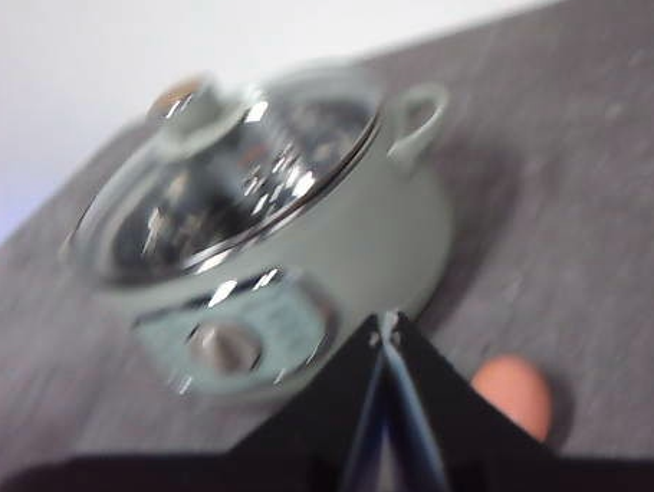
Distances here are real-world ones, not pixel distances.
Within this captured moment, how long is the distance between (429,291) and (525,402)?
0.116 meters

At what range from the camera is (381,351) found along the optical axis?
0.112m

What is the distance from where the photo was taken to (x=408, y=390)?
0.098 meters

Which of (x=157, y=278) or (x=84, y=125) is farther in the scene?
(x=84, y=125)

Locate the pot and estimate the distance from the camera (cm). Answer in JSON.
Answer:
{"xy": [305, 252], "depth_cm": 36.1}

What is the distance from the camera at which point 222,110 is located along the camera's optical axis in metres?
0.424

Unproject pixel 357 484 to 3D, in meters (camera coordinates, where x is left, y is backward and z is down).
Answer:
(-0.004, -0.093, 0.033)

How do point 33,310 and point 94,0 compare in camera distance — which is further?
point 94,0

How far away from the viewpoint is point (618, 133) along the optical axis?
1.598 ft

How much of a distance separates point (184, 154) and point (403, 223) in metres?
0.146

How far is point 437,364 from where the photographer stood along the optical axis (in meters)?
0.106

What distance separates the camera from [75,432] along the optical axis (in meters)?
0.543

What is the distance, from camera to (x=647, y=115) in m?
0.487

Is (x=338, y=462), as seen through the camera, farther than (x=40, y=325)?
No

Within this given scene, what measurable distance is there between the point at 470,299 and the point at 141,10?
29.77 inches

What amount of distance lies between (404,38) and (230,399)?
0.596 m

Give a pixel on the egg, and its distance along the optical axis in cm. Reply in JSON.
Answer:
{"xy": [518, 393], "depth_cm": 32.7}

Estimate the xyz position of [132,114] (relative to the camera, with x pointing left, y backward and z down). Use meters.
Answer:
(0.330, -1.135, -0.226)

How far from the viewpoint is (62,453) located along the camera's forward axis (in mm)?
530
